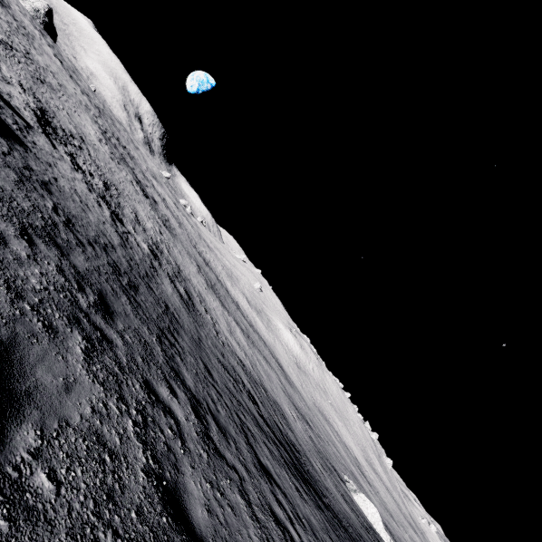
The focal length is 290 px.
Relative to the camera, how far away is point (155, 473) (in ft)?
11.9

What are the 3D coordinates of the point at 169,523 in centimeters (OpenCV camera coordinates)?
(-115, 286, 321)

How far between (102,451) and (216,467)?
303 centimetres

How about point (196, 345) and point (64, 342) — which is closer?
point (64, 342)

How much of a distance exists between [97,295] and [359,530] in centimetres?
1986

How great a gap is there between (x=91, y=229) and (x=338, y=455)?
1731 inches

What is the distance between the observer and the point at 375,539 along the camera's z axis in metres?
20.0

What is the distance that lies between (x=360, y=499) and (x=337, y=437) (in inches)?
1230

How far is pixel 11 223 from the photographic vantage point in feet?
17.1

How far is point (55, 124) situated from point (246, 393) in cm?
2175

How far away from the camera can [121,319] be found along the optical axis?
672 centimetres

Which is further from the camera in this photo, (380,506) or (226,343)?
(380,506)

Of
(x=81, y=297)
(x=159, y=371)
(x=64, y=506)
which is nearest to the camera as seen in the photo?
(x=64, y=506)

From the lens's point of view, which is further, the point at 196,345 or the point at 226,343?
the point at 226,343

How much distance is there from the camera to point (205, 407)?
7530 millimetres

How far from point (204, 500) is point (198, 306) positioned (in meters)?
18.7

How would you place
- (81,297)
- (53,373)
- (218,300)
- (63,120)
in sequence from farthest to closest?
(218,300)
(63,120)
(81,297)
(53,373)

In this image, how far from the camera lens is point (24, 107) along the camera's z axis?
15796 millimetres

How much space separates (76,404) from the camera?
326 centimetres

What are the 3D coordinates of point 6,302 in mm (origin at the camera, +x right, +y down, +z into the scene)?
(-3233, 383, 3486)

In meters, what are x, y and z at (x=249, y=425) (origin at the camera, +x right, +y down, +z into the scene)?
(-0.82, 5.80, 10.74)

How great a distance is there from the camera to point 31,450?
93.4 inches

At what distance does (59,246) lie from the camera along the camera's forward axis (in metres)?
6.56
